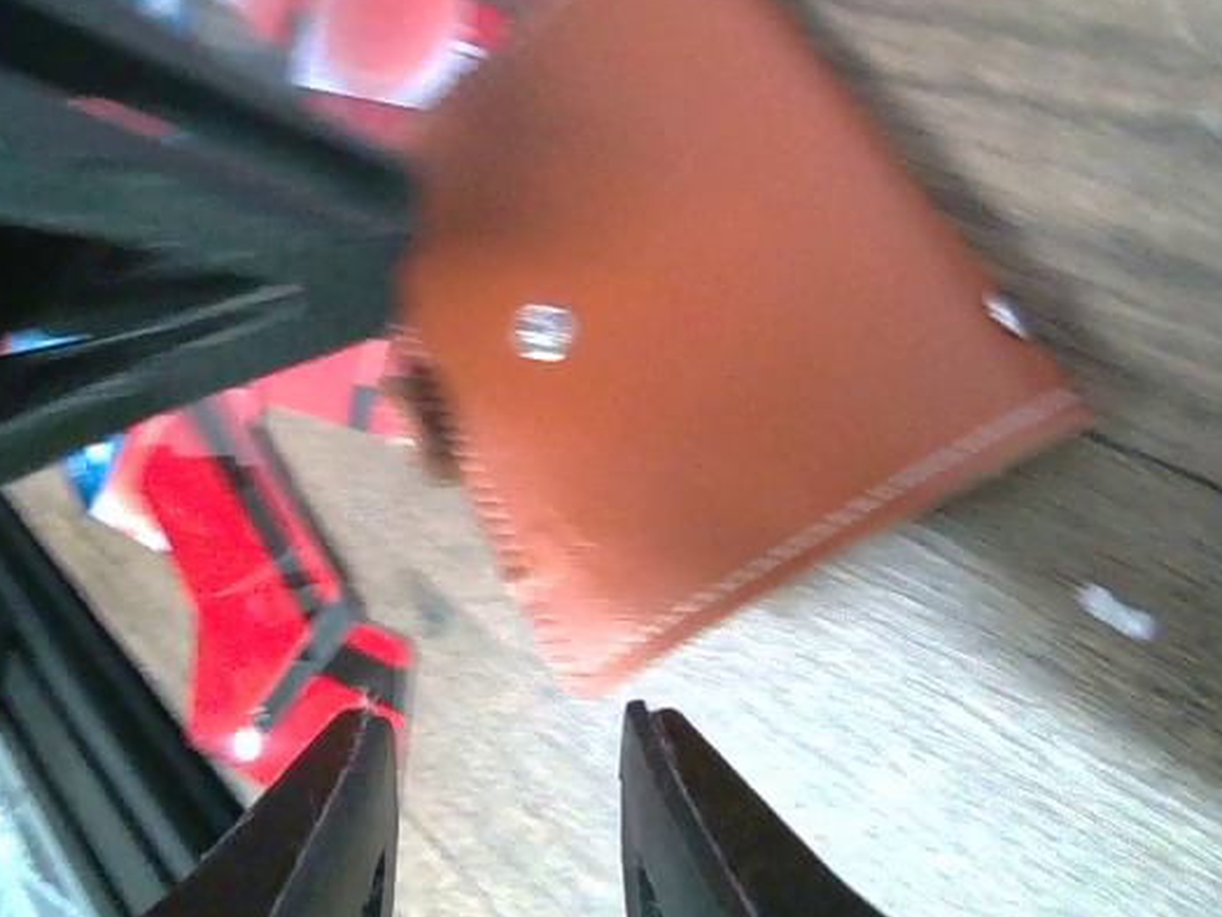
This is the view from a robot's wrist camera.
(1) width of the card holder located at (707, 346)? A rough figure will do. Reply in plain English.
Solution: Roughly 3 inches.
(2) Quick one: depth of the card holder located at (707, 346)? A rough figure will do. Reply in plain English.
Solution: Its depth is about 5 inches.
